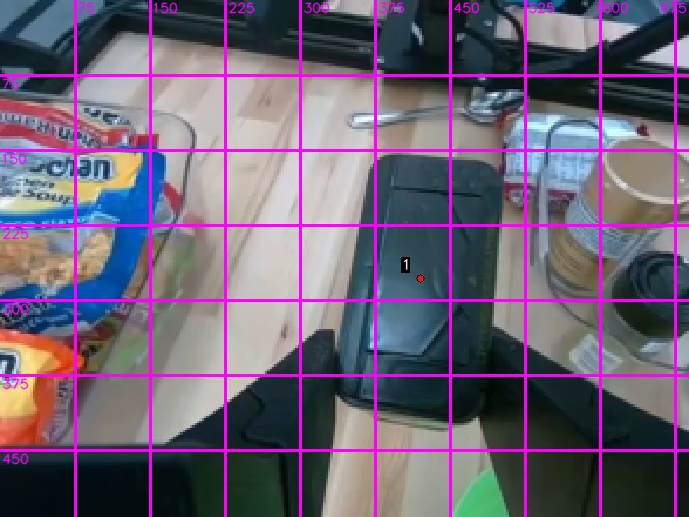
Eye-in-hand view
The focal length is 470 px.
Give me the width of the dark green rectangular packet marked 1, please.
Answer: 3.0 centimetres
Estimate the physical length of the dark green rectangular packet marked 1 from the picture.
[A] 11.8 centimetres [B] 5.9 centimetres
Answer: B
